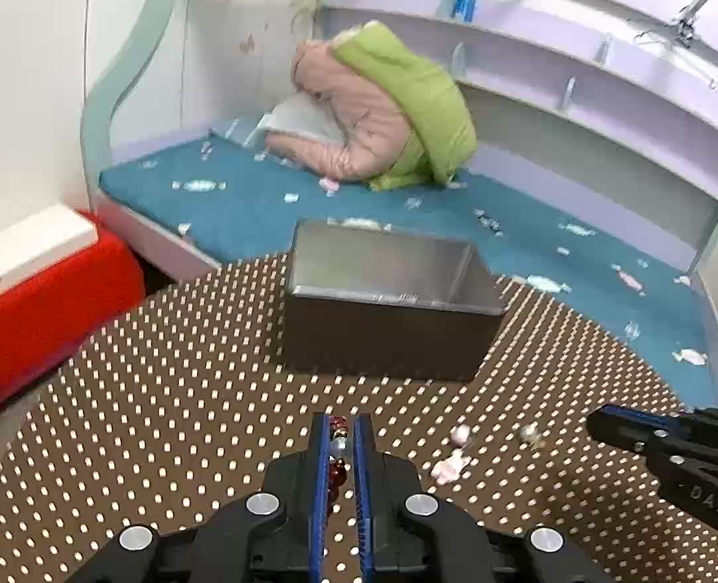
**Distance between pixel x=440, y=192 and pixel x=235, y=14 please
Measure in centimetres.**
Close to 108.7 centimetres.

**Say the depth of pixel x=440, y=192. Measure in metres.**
It's 1.388 metres away.

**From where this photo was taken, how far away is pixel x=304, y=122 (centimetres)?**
Estimated at 132.4 centimetres.

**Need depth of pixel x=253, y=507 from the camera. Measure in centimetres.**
Looks like 6.6 centimetres.

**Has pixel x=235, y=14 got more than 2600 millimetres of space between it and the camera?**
no

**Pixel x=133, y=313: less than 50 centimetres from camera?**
yes

